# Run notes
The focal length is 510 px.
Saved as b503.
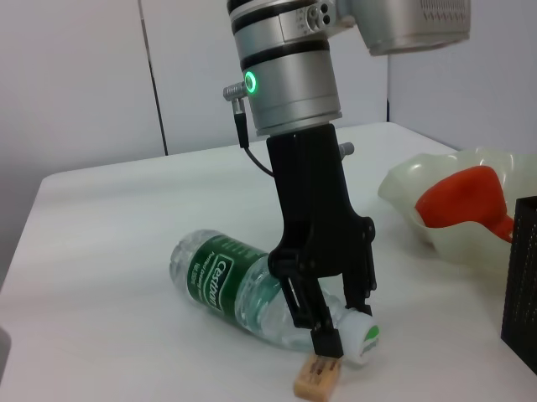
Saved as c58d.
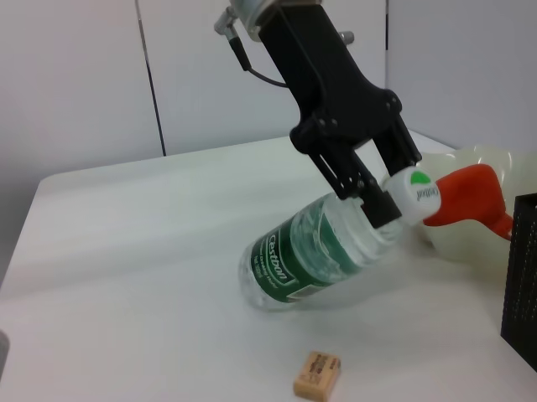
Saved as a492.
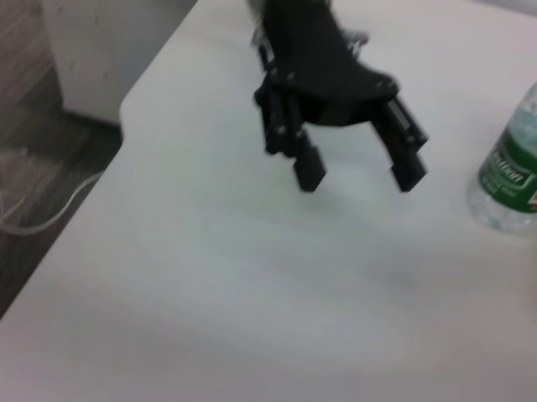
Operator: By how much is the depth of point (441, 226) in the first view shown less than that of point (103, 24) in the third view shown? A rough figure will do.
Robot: 695 mm
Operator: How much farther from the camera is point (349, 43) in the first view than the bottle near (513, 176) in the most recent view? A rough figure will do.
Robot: 491 mm
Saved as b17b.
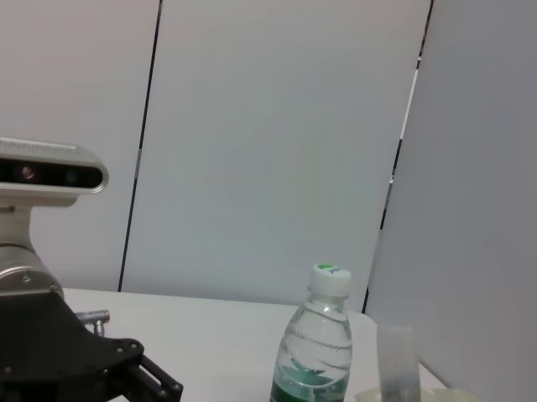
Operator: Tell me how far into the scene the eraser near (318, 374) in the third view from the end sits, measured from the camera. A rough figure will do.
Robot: 336 mm
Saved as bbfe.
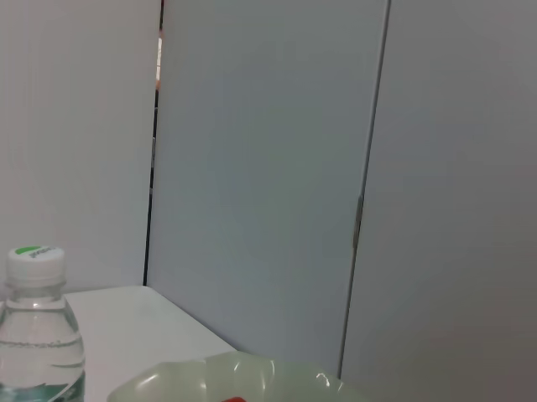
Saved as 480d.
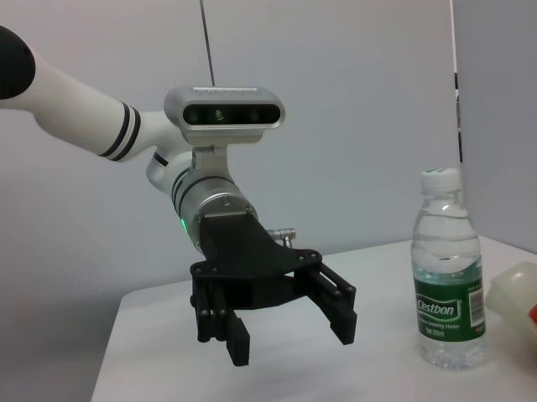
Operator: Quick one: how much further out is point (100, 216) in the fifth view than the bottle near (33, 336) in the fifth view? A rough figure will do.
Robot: 440 mm
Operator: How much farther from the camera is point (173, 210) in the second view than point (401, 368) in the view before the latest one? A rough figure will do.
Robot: 205 mm
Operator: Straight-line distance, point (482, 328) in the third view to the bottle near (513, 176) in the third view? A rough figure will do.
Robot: 115 mm
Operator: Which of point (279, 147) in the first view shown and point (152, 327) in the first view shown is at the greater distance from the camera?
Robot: point (152, 327) in the first view shown
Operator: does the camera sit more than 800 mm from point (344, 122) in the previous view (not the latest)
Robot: no
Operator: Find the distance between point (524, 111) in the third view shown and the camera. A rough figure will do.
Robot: 362 mm
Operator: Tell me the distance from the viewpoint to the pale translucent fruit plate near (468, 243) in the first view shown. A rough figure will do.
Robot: 430 mm
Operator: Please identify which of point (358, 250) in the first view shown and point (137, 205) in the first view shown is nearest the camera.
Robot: point (358, 250) in the first view shown
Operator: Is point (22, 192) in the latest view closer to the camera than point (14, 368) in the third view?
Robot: no
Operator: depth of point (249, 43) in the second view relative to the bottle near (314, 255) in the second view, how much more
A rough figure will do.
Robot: 489 mm
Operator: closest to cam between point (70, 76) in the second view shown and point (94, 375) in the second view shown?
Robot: point (94, 375) in the second view shown
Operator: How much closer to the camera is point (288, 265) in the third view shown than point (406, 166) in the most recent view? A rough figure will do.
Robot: 513 mm
